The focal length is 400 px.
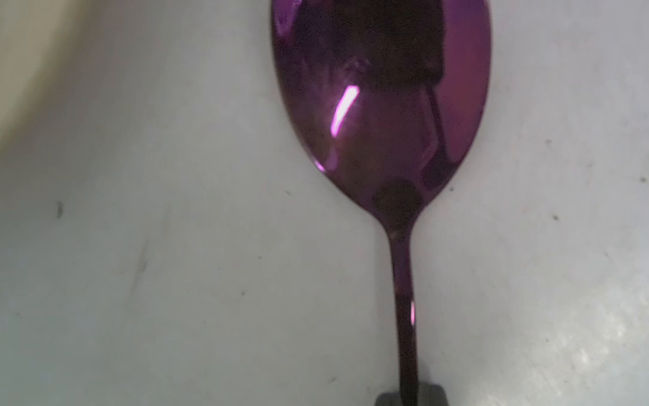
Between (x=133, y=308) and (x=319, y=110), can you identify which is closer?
(x=319, y=110)

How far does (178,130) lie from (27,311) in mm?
55

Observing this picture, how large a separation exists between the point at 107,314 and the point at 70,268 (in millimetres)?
12

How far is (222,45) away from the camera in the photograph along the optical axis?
0.269 feet

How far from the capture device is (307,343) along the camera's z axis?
0.093 meters

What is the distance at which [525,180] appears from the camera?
0.077 meters

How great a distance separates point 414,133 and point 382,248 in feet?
0.078

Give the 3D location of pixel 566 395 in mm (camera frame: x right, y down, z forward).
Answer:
(54, 40, 86)

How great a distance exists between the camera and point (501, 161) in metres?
0.077

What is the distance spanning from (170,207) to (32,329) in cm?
4.5

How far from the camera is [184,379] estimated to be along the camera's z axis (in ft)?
0.335

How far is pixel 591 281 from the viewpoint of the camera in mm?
79

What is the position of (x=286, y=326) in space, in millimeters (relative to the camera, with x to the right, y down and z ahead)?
(-7, 25, 94)

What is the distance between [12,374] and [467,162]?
0.115 m

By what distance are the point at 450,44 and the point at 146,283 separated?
0.266 ft

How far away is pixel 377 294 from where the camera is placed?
0.087m

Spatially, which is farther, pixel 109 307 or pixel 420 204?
pixel 109 307

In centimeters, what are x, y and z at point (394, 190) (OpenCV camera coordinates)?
(1.5, -0.2, 8.0)

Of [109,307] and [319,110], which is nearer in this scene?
[319,110]

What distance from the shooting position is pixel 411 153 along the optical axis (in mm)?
77

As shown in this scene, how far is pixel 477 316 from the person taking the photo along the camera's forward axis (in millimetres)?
84
